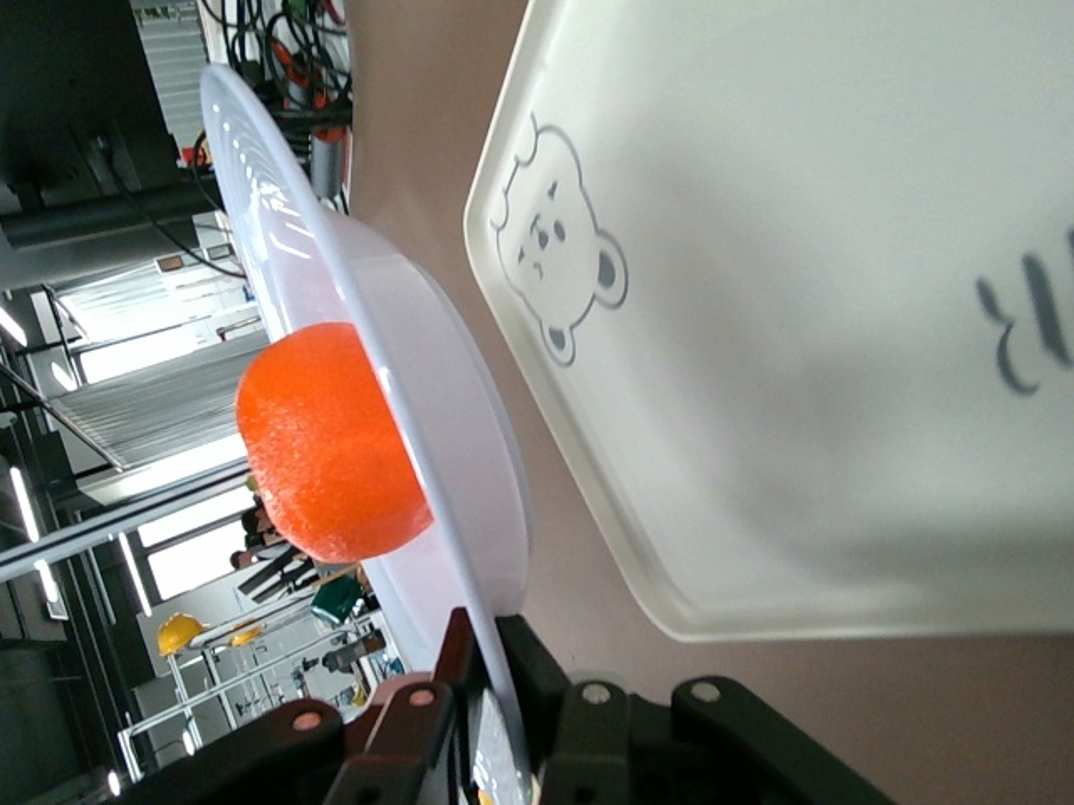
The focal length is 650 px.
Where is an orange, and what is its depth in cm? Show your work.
Location: (329, 462)
Opposite edges: (280, 339), (366, 557)
Size in pixels = sqrt((366 - 280)^2 + (557 - 339)^2) = 234 px
Actual size ≈ 6.9 cm
Depth = focal length * actual size / size in pixels = 650 * 6.9 / 234 = 19.2 cm
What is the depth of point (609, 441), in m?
0.343
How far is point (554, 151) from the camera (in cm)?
29.3
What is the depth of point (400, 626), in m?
0.254
